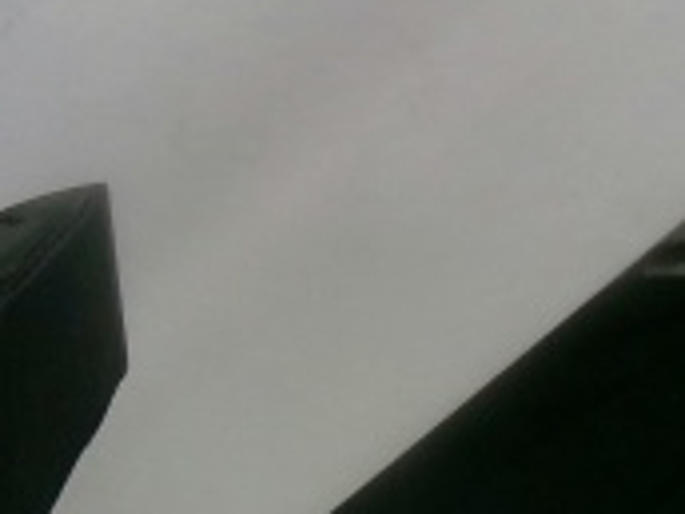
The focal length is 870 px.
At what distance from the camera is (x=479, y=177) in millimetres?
241

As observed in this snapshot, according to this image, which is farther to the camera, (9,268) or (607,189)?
(607,189)

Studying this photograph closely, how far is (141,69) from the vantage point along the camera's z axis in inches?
9.19

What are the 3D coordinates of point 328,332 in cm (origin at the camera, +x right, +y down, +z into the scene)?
(-0.4, 2.2, 25.8)

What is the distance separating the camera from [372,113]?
23.6cm

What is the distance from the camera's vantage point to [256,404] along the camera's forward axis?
26.6 cm

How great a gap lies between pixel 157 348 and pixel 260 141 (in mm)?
70

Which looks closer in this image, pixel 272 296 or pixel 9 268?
pixel 9 268

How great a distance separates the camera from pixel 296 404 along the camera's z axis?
266 millimetres

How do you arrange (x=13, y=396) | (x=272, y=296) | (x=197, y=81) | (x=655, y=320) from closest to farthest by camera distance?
(x=13, y=396), (x=197, y=81), (x=272, y=296), (x=655, y=320)

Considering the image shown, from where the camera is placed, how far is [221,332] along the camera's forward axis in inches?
10.18

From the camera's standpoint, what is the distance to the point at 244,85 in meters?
0.234

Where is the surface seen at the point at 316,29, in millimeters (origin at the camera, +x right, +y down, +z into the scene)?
(-7, -61, 229)

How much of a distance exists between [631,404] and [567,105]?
0.176m

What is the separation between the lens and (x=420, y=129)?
0.237m

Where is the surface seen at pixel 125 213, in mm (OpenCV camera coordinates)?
(-61, -13, 247)

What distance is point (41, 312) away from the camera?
0.083m

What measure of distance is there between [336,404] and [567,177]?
0.096 meters

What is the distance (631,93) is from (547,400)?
16.9 cm

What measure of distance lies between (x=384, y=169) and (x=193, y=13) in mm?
67

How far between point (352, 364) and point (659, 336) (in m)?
0.165

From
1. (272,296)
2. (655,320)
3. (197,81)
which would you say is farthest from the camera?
(655,320)

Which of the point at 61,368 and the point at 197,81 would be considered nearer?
the point at 61,368
